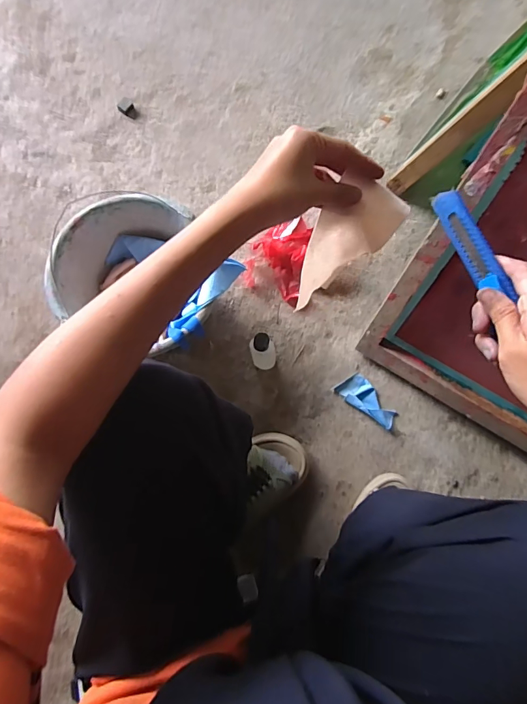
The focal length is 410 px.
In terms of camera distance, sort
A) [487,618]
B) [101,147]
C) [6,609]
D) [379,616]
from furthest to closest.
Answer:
1. [101,147]
2. [379,616]
3. [487,618]
4. [6,609]

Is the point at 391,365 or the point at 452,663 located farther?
the point at 391,365

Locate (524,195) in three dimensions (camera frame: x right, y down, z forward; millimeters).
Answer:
(327, -196, 516)

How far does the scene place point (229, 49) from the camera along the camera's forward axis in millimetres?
889

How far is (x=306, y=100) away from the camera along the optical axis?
33.90 inches

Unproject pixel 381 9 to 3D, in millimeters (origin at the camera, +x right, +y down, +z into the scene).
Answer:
(263, -759, 915)

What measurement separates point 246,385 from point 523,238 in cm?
45.4

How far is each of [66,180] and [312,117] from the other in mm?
510

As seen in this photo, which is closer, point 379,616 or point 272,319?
point 379,616

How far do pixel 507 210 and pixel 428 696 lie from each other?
1.731 ft

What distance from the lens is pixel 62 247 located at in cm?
61.2

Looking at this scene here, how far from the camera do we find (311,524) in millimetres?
658

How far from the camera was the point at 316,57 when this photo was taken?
0.886 m

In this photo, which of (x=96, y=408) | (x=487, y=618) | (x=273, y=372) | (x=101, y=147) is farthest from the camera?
(x=101, y=147)

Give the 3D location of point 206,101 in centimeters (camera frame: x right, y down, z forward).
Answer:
(-11.9, -52.2, 86.1)

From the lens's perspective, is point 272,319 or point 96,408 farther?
point 272,319

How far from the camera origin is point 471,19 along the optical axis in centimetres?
89.4

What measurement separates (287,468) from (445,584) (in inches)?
12.78

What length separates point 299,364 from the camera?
719 mm

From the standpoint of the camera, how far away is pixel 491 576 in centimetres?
30.5

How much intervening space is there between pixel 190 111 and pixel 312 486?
2.538ft

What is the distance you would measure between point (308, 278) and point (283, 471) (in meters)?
0.313

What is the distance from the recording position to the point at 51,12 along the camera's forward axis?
0.914 m
